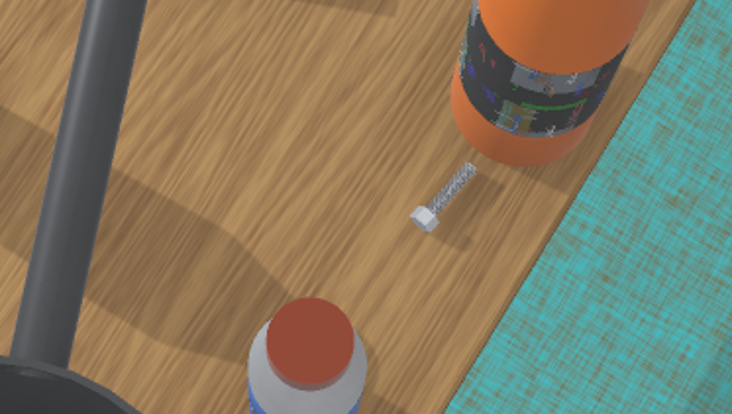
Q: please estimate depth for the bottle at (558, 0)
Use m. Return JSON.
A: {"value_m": 0.749}
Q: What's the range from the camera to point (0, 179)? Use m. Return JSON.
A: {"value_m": 0.890}
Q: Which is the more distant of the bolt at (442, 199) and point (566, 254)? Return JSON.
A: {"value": "point (566, 254)"}
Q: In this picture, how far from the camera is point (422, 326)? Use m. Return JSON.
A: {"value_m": 0.882}
